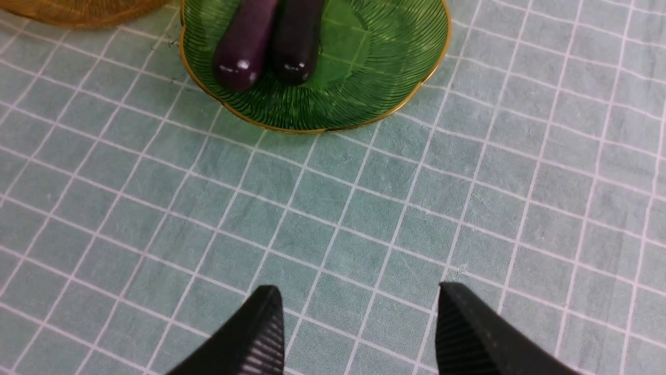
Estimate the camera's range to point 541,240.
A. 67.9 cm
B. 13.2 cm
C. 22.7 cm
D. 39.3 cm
D
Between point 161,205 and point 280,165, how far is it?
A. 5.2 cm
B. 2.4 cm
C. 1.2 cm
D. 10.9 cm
D
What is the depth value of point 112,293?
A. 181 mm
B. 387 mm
B
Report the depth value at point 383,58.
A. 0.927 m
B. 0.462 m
B
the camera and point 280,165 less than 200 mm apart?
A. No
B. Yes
A
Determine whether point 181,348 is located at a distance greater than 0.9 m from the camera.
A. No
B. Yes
A
